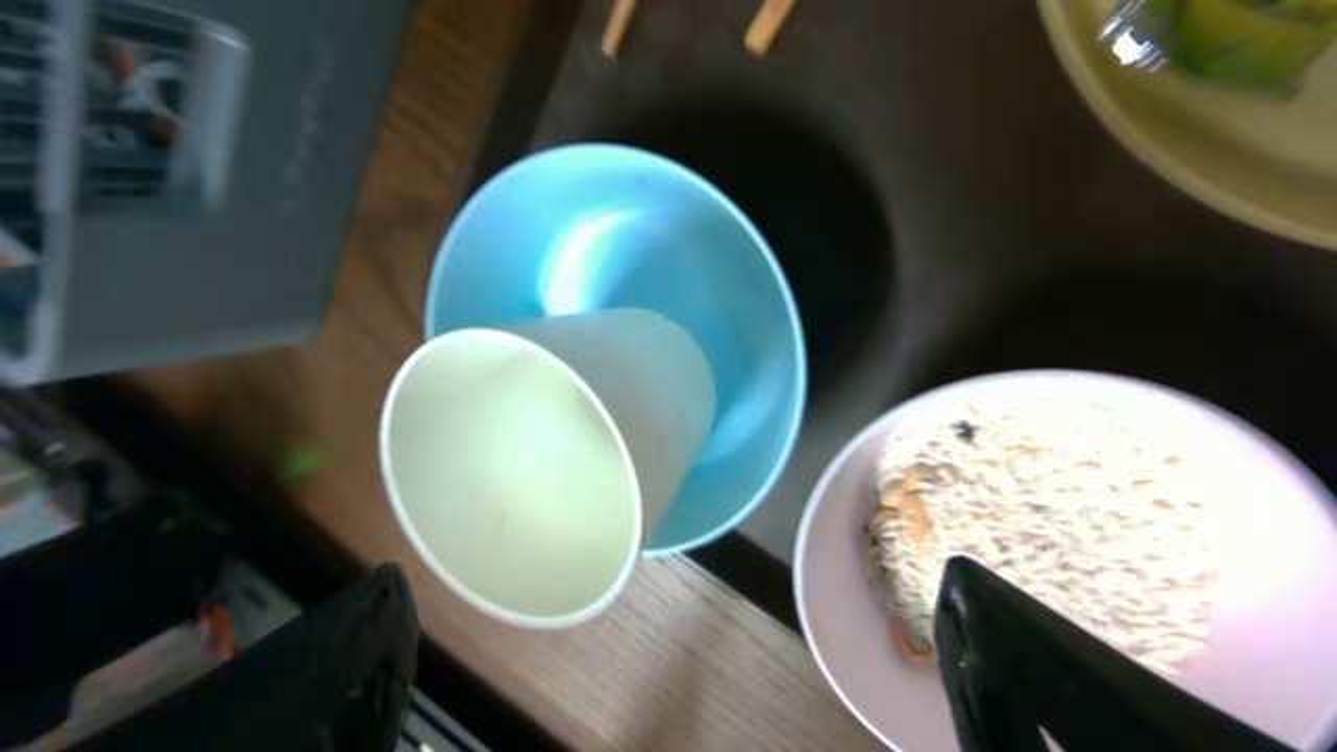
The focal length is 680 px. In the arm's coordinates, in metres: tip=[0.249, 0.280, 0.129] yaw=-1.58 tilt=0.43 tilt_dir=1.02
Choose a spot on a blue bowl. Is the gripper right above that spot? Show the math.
Blue bowl: at (596, 228)
Going straight down, the gripper lands at: (791, 438)
Gap right in the picture ≈ -0.073 m
Gap up in the picture ≈ 0.053 m
Picture right, in the arm's axes = (cos(yaw), sin(yaw)) = (cos(-1.58), sin(-1.58)) = (-0.009, -1.000)
Picture up, in the arm's axes = (-sin(yaw), cos(yaw)) = (1.000, -0.009)
Move = gap right × picture right + gap up × picture up = -0.073 × (-0.009, -1.000) + 0.053 × (1.000, -0.009) = (0.054, 0.073) m
New position = tip + move = (0.249, 0.280) + (0.054, 0.073) = (0.303, 0.353) m
Distance to move = √(0.054² + 0.073²) = 0.091 m
Lined up (within 0.02 m)? 0.091 ≥ 0.02, so no
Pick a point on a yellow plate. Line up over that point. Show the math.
Yellow plate: at (1241, 147)
Going straight down, the gripper lands at: (791, 438)
Gap right in the picture ≈ 0.098 m
Gap up in the picture ≈ 0.074 m
Picture right, in the arm's axes = (cos(yaw), sin(yaw)) = (cos(-1.58), sin(-1.58)) = (-0.009, -1.000)
Picture up, in the arm's axes = (-sin(yaw), cos(yaw)) = (1.000, -0.009)
Move = gap right × picture right + gap up × picture up = 0.098 × (-0.009, -1.000) + 0.074 × (1.000, -0.009) = (0.073, -0.099) m
New position = tip + move = (0.249, 0.280) + (0.073, -0.099) = (0.322, 0.181) m
Distance to move = √(0.073² + (-0.099)²) = 0.123 m
Lined up to begin with (within 0.02 m)? 0.123 ≥ 0.02, so no
